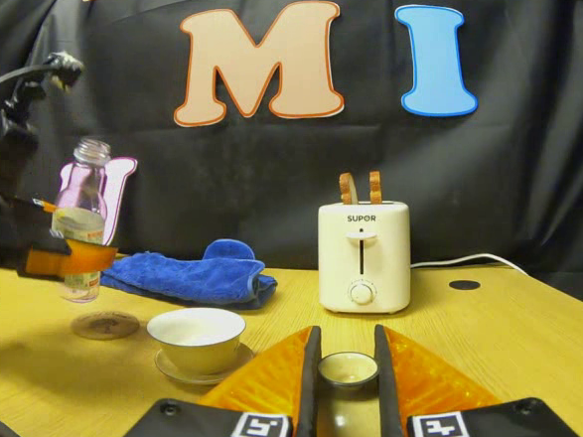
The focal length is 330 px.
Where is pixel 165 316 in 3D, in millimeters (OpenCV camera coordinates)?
(-125, 108, 282)

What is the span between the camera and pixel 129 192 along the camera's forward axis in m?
0.74

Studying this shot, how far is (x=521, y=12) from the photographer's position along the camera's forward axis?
458mm

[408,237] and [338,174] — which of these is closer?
[408,237]

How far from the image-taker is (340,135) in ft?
2.08

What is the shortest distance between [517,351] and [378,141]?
20.20 inches

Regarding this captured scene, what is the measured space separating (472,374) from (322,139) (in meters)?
0.56

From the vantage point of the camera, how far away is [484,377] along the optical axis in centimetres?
21.1

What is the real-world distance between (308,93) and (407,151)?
252mm

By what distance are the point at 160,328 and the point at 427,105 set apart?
24.83 inches

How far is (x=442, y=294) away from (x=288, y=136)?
1.515 feet

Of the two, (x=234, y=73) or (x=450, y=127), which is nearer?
(x=450, y=127)

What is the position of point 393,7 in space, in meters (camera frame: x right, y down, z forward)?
(0.211, -0.548, 0.553)

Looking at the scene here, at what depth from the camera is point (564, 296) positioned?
13.37 inches

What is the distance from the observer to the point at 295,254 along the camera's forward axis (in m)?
0.72

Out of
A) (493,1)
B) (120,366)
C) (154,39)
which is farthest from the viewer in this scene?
(154,39)

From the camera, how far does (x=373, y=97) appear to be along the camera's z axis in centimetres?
60.0

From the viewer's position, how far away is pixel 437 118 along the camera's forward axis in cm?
57.7

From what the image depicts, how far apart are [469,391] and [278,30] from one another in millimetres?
769

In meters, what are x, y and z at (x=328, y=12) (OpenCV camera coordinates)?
(0.061, -0.528, 0.583)

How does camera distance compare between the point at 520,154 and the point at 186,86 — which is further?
the point at 186,86

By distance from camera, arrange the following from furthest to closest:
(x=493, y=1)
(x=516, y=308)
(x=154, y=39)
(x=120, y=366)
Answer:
(x=154, y=39) > (x=493, y=1) > (x=516, y=308) > (x=120, y=366)

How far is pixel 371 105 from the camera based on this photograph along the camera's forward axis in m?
0.60
